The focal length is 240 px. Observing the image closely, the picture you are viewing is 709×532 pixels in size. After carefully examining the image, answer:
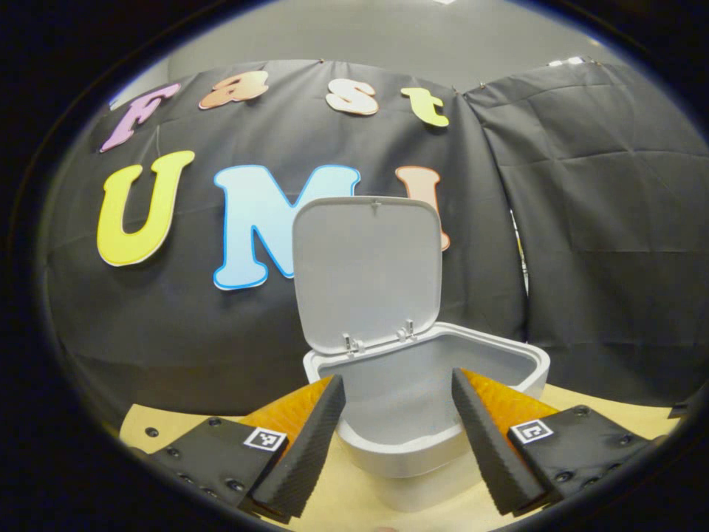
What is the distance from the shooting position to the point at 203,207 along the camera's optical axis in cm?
45.6

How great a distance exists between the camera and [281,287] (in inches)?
21.02

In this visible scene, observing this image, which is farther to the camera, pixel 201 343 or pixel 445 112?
pixel 445 112

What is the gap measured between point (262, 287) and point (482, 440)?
0.526 meters

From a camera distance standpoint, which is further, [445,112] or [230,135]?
[445,112]

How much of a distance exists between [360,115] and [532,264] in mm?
805

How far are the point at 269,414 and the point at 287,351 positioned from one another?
1.553 ft

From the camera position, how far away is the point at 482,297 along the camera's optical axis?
2.312 ft

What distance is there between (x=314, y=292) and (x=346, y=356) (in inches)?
3.85

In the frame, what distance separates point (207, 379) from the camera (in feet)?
1.406

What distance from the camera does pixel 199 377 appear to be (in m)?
0.421

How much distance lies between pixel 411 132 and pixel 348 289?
2.441 feet

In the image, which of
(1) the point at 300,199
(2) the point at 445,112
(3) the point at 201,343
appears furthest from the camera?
(2) the point at 445,112

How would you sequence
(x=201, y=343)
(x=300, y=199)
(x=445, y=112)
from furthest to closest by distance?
(x=445, y=112) → (x=300, y=199) → (x=201, y=343)

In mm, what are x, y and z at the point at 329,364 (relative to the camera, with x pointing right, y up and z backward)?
(-32, -130, -255)

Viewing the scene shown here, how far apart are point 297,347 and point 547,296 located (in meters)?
0.766

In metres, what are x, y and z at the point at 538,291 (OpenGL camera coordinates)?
(0.591, -0.091, -0.593)

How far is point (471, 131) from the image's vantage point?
71.5 cm

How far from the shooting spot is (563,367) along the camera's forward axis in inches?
19.30

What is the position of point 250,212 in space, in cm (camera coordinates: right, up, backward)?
(-24.9, 14.3, -51.1)

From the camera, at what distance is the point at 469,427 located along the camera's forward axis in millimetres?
83

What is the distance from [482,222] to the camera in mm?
710

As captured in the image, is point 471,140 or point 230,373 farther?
point 471,140
